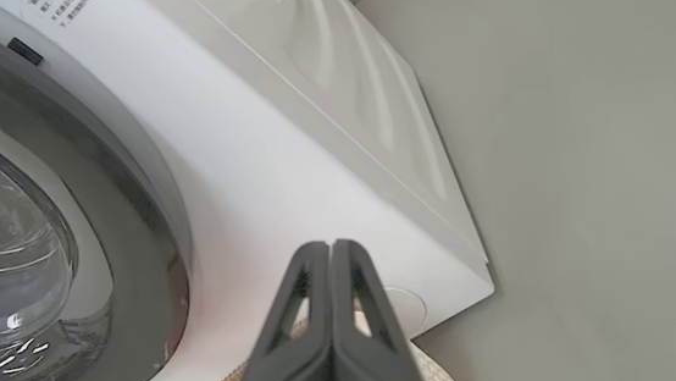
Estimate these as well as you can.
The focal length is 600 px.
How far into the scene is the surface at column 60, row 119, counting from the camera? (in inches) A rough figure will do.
14 inches
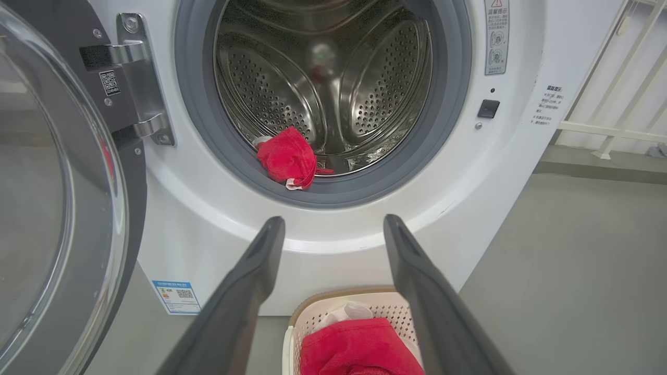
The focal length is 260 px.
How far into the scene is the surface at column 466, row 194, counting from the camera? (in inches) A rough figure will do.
15 inches
